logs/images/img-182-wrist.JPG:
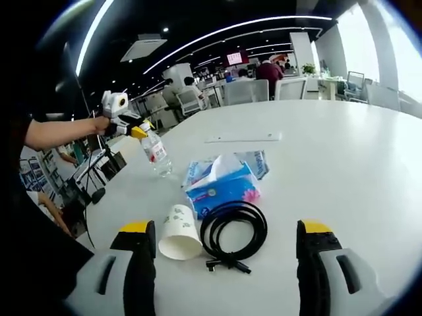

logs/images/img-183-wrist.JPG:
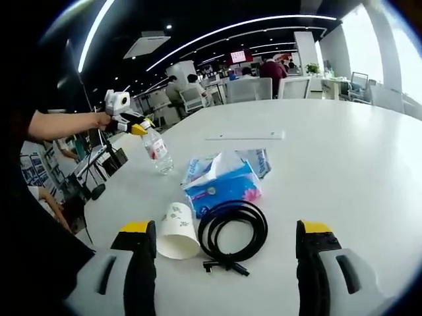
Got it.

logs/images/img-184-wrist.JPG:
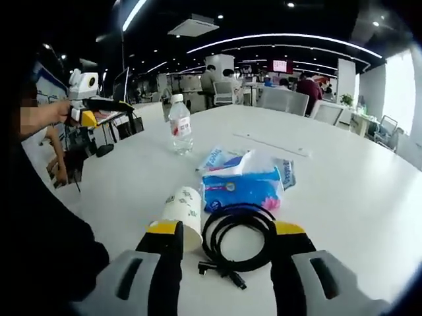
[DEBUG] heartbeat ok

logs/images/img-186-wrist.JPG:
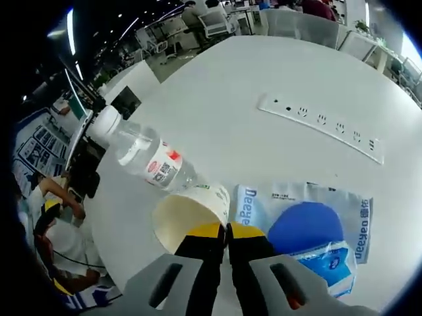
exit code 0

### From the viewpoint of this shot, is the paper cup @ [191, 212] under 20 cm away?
Yes.

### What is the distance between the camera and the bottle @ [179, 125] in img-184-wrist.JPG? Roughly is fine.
36 cm.

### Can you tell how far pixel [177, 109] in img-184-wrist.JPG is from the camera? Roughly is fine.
35 cm, roughly.

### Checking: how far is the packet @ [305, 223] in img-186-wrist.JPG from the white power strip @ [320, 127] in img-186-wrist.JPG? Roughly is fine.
Estimated: 18 cm.

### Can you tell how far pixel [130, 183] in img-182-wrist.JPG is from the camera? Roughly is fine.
Its depth is about 47 cm.

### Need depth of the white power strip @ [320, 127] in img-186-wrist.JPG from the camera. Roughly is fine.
22 cm or so.

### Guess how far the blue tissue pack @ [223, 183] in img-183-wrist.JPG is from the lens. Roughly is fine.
The depth is 26 cm.

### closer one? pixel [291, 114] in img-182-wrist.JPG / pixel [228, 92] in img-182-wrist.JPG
The nearer one is pixel [291, 114] in img-182-wrist.JPG.

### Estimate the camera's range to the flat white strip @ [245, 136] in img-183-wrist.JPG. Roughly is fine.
50 cm, roughly.

